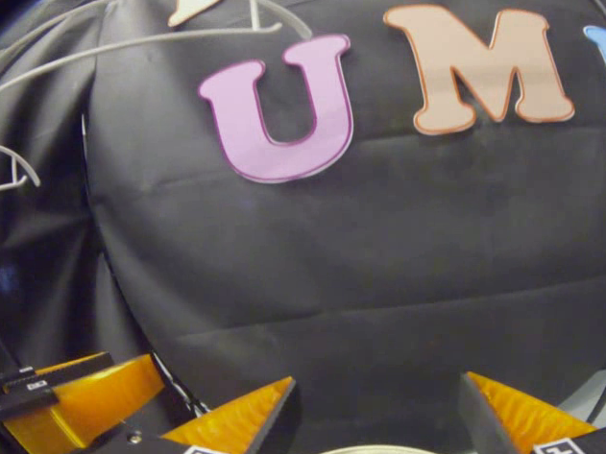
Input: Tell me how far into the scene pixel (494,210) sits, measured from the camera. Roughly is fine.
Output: About 47 centimetres from the camera.
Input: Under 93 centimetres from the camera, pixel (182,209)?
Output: yes
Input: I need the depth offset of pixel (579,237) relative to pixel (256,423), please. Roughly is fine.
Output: By about 34 centimetres.
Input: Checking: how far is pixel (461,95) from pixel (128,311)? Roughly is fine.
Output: About 82 centimetres.
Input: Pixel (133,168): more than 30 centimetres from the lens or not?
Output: yes
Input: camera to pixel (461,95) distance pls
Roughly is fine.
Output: 44 centimetres, roughly.
